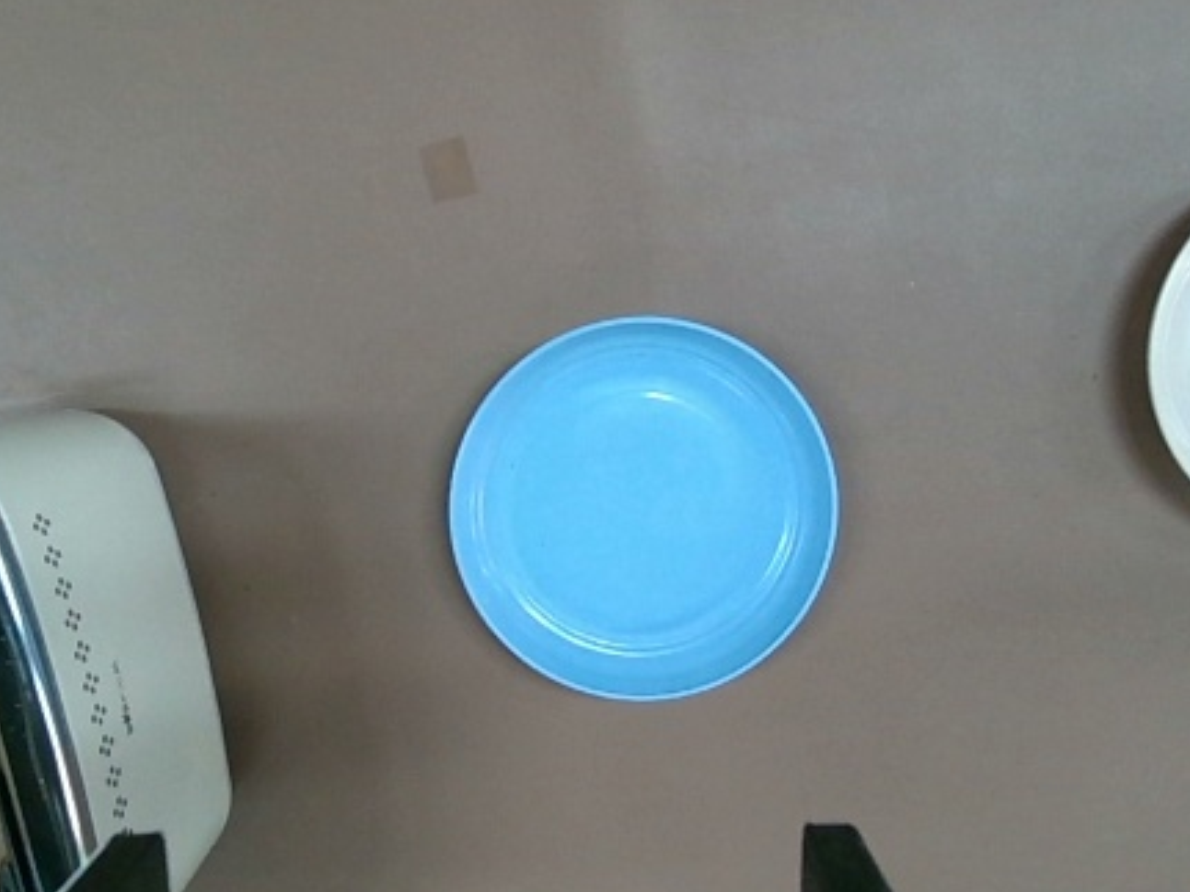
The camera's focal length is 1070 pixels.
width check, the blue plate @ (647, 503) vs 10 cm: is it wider yes
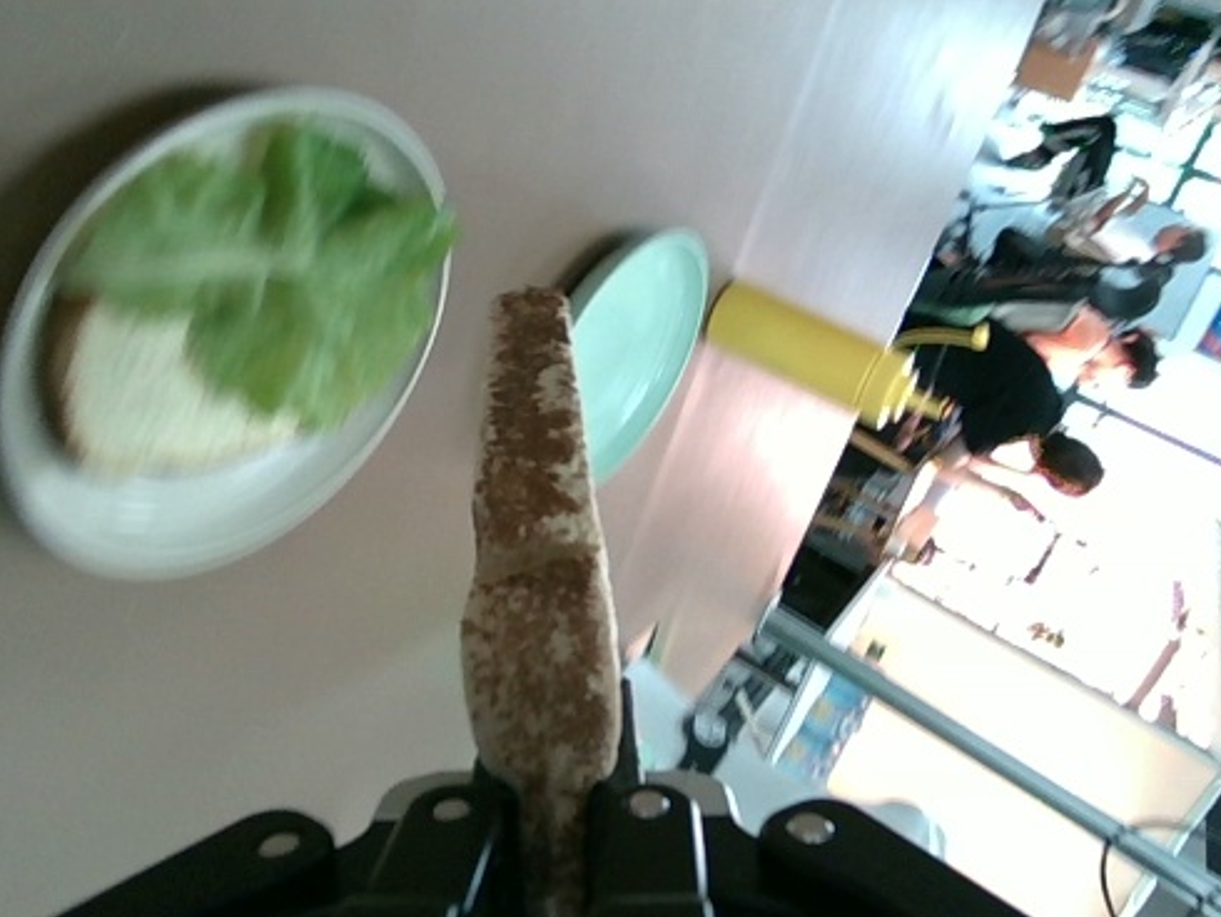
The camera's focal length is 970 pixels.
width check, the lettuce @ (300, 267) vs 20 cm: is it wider no
